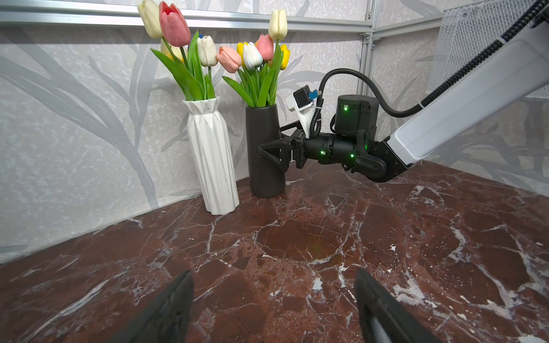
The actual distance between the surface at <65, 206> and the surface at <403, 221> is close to 29.2 inches.
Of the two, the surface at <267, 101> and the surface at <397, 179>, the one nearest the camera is the surface at <267, 101>.
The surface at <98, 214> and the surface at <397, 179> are 30.8 inches apart.
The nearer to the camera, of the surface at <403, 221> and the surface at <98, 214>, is the surface at <403, 221>.
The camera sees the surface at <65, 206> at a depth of 17.0 inches.
